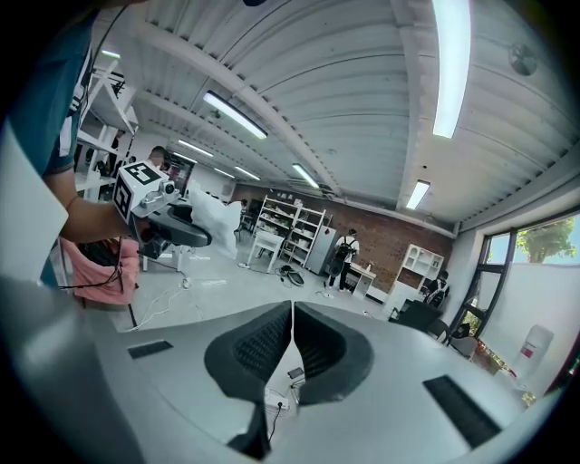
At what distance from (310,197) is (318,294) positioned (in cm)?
436.5

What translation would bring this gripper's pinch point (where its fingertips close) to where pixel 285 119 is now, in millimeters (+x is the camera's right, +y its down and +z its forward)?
(-64, -2339, 2094)

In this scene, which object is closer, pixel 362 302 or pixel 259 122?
pixel 259 122

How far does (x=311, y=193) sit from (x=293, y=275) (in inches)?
149.82

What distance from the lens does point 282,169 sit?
524.6cm

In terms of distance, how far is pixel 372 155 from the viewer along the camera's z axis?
2.276 metres

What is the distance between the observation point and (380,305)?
11.756 feet

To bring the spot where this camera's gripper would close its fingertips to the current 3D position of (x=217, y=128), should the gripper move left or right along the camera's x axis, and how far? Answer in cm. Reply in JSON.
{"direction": "left", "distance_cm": 215.5}

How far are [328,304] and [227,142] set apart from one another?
5895mm

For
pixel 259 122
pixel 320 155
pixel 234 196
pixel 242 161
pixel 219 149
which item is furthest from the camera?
pixel 234 196

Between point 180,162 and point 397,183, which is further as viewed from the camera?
point 180,162

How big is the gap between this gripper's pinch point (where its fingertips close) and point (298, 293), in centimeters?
318.9

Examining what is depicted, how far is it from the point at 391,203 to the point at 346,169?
7.200 feet

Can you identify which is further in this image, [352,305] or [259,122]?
[352,305]

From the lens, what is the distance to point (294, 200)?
5952mm

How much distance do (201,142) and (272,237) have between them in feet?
17.066

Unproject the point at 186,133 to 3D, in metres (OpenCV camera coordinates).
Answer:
(-4.033, -4.002, 3.841)

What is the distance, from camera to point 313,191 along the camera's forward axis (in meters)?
5.657

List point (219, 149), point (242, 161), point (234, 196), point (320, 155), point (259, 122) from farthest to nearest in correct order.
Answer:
point (234, 196) > point (242, 161) > point (219, 149) > point (320, 155) > point (259, 122)

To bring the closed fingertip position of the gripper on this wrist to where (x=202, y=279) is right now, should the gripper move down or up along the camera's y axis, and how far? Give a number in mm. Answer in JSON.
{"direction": "down", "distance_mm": 734}

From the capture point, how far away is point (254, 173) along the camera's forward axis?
6695 millimetres

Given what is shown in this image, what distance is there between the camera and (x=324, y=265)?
15.952 ft

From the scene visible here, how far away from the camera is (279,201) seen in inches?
244.21

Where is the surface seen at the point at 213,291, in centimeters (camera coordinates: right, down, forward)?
(-125.5, 91.3, 200.4)

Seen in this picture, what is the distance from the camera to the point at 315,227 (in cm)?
535.2

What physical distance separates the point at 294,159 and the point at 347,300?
4417 millimetres

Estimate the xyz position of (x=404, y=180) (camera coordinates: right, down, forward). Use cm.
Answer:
(230.5, -110.9, 216.1)
